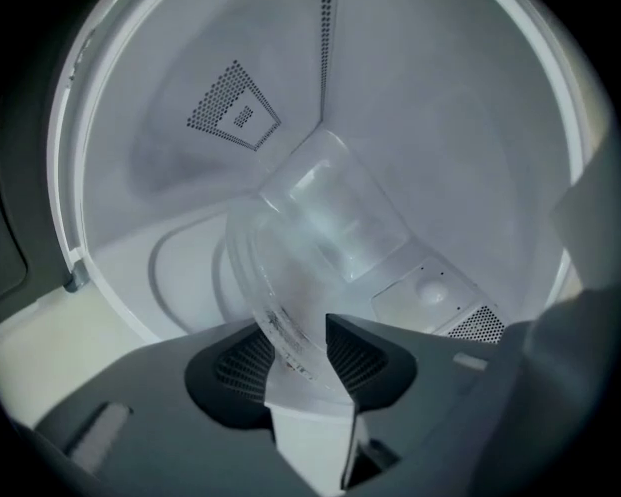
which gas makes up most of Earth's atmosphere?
Nitrogen
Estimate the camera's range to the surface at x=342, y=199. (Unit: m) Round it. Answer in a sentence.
The estimated depth of the surface at x=342, y=199 from the camera is 0.25 m.
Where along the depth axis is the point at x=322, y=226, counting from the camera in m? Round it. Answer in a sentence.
The point at x=322, y=226 appears at a camera distance of 0.28 m.
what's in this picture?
A dark two-jawed gripper reaches toward the pale interior of what looks like an appliance, with perforated vent areas and a shiny, see-through-looking shape near the middle.
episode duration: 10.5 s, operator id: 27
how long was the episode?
10.5 s
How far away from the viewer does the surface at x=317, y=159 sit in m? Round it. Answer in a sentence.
The range from the camera to the surface at x=317, y=159 is 0.22 m.
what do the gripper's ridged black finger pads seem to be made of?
Rubber or soft plastic
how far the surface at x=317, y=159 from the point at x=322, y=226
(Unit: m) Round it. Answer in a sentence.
The distance from the surface at x=317, y=159 to the point at x=322, y=226 is 0.12 m.
